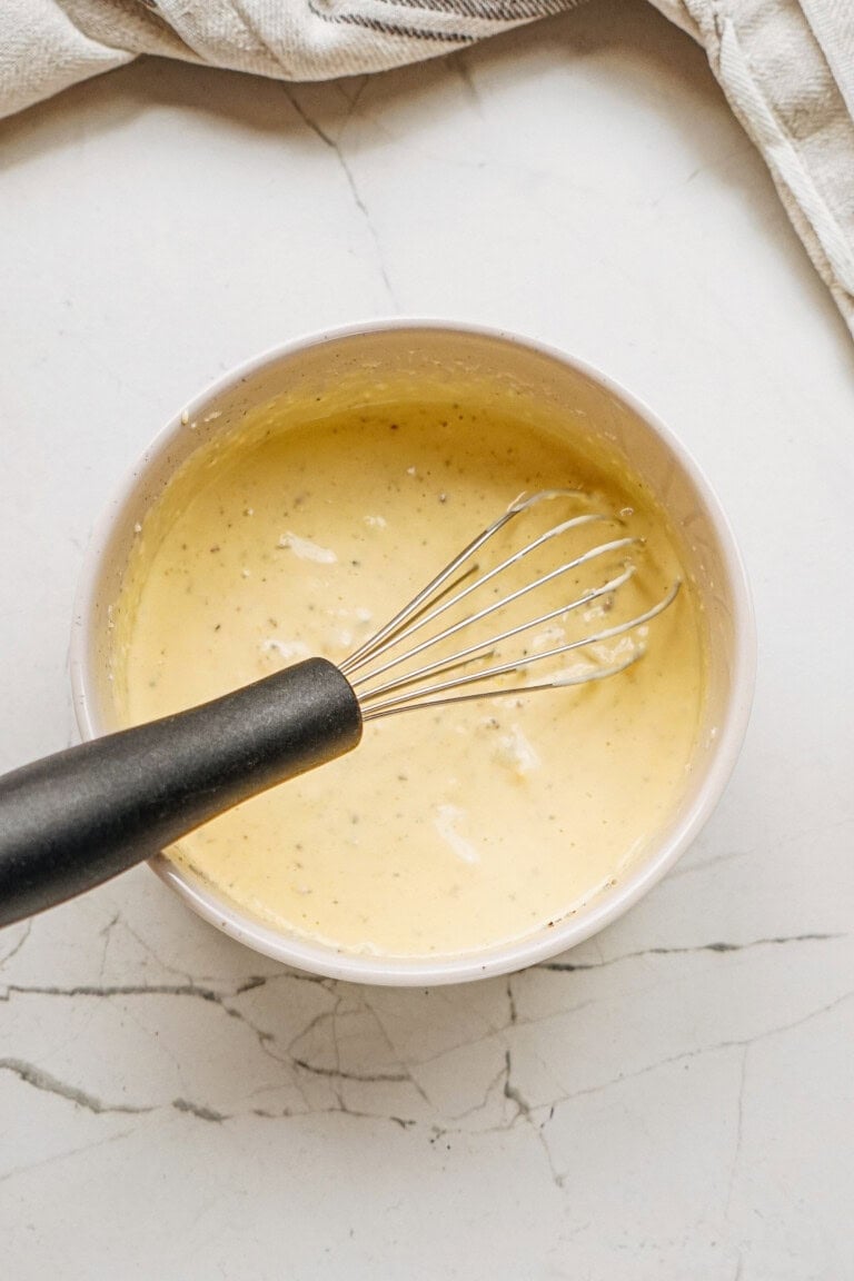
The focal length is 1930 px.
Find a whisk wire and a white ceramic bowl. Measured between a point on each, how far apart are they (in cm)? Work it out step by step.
Whisk wire: at (482, 651), depth ~ 54.8 cm
White ceramic bowl: at (579, 407), depth ~ 53.2 cm
Gap across the image ~ 7.2 cm
Depth gap = 54.8 - 53.2 = 1.6 cm
Distance = sqrt(gap across the image**2 + depth gap**2) = sqrt(7.2**2 + 1.6**2) = 7.4 cm
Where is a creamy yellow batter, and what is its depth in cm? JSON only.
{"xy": [411, 775], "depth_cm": 53.8}
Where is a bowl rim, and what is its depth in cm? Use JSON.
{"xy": [515, 946], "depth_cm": 50.1}
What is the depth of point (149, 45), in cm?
56.2
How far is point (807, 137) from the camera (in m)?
0.566
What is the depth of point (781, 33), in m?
0.563
